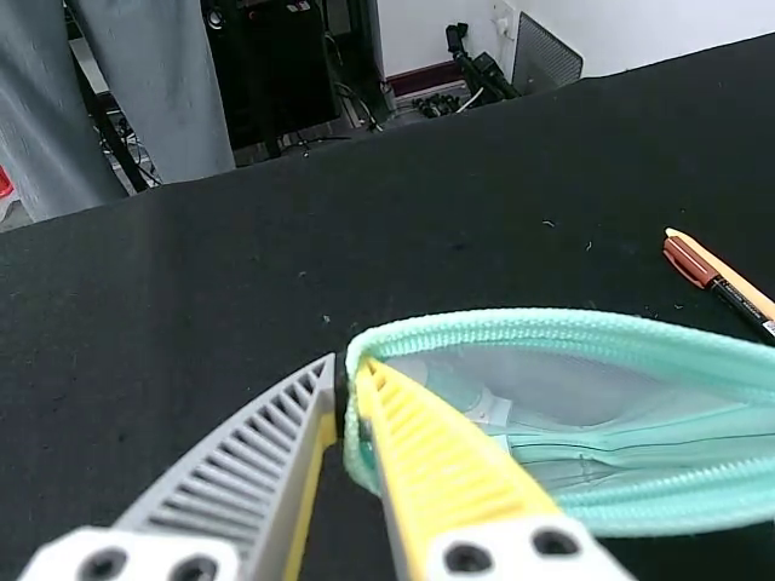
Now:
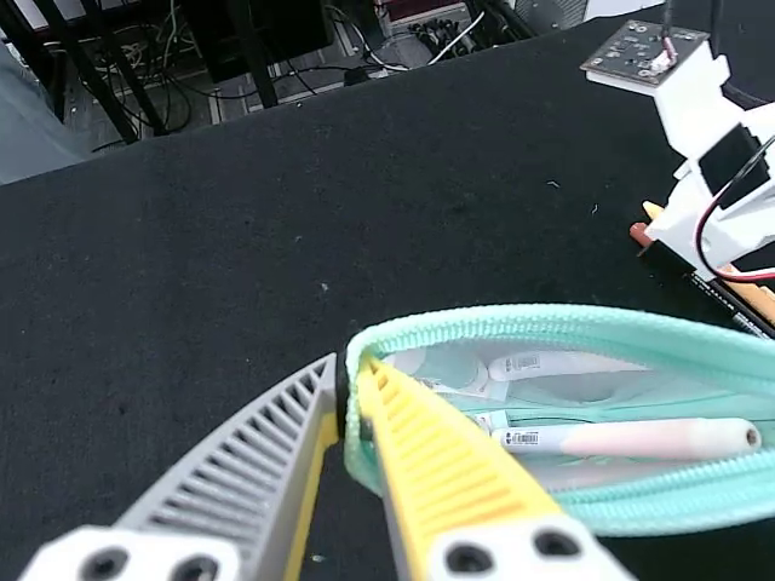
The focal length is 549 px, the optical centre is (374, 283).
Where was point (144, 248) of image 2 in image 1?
[153, 283]
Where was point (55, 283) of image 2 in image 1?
[64, 316]
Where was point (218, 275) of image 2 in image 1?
[223, 308]
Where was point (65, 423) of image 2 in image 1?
[64, 452]
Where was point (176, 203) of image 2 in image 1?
[186, 241]
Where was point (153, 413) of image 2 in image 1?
[151, 442]
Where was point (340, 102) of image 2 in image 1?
[344, 151]
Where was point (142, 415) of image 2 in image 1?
[140, 445]
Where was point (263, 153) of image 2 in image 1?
[271, 195]
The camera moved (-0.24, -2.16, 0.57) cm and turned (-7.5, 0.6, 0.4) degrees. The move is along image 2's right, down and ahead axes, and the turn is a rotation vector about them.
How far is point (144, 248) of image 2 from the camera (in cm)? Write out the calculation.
Same point in image 1: (153, 283)
Lens distortion: small
Corrected for the turn = (153, 283) rotated by (7.5, -0.6, -0.4) degrees = (144, 212)
Parallax in y = 212 - 248 = -36 px
Pixels from centre = 212 - 283 = -71 px
Depth = (focal length × move down - pixels from centre × move ahead) / parallax = (549 × (-2.16) - (-71) × 0.57) / (-36) = (-1185.84 - (-40.47)) / (-36) = -1145.37 / (-36) = 31.8 cm
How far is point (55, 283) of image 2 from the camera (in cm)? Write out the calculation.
Same point in image 1: (64, 316)
Lens distortion: small
Corrected for the turn = (64, 316) rotated by (7.5, -0.6, -0.4) degrees = (56, 246)
Parallax in y = 246 - 283 = -37 px
Pixels from centre = 246 - 283 = -37 px
Depth = (focal length × move down - pixels from centre × move ahead) / parallax = (549 × (-2.16) - (-37) × 0.57) / (-37) = (-1185.84 - (-21.09)) / (-37) = -1164.75 / (-37) = 31.5 cm
